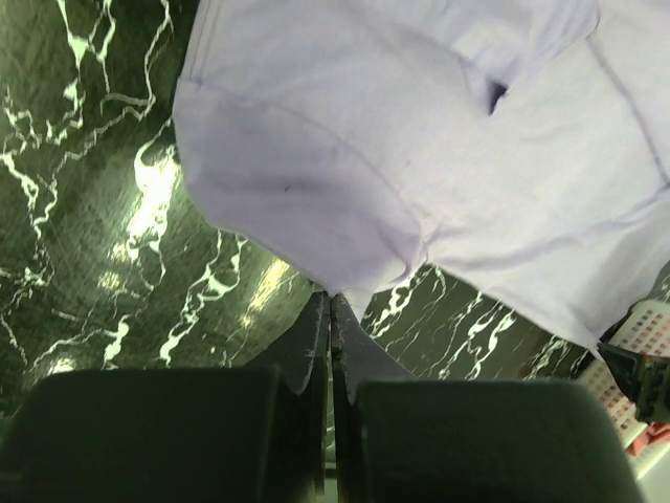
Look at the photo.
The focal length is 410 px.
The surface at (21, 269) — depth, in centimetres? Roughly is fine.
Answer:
About 21 centimetres
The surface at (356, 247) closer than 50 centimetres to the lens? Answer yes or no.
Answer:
Yes
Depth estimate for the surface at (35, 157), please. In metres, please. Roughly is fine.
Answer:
About 0.19 metres
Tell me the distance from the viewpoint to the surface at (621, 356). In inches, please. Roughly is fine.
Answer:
About 20 inches
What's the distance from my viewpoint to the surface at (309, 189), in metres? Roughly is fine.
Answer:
About 0.26 metres
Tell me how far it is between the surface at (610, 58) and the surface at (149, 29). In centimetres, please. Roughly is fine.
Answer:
About 35 centimetres
